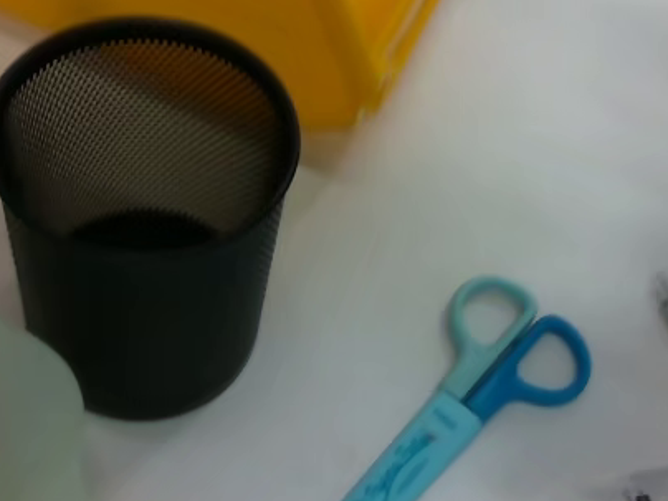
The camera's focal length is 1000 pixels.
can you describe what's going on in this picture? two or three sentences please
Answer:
a black mesh cup stands on a white surface, with a pair of blue and teal handled scissors lying to its right. part of something yellow shows at the top, and a pale rounded shape pokes in at the lower left. the image is a bit blurry.
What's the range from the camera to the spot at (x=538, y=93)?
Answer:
43.5 cm.
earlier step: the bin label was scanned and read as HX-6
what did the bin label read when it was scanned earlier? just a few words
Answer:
it read HX-6
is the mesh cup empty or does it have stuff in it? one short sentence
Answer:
it looks empty.
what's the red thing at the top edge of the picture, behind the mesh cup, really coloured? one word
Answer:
yellow
